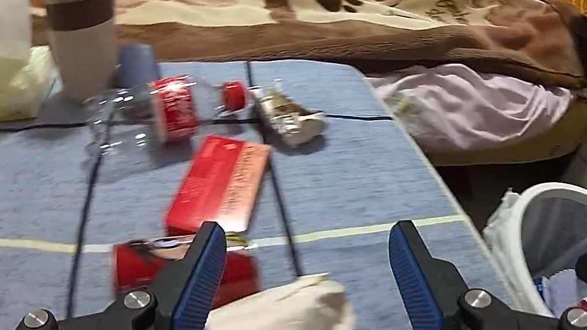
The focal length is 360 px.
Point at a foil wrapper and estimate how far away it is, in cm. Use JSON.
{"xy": [285, 116], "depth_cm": 35.4}
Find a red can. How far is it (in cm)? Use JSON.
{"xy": [138, 264], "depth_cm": 17.1}
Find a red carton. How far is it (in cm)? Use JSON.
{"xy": [220, 187], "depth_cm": 27.3}
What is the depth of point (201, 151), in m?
0.30
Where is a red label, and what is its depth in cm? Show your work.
Location: (161, 111)
Opposite edges: (169, 77), (179, 143)
Size in pixels = √((179 - 169)² + (143 - 77)²) = 67 px
Physical size ≈ 6.0 cm
Depth = focal length × physical size / size in pixels = 360 × 6.0 / 67 = 32.2 cm
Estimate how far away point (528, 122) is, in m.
0.70
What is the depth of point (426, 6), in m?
1.03
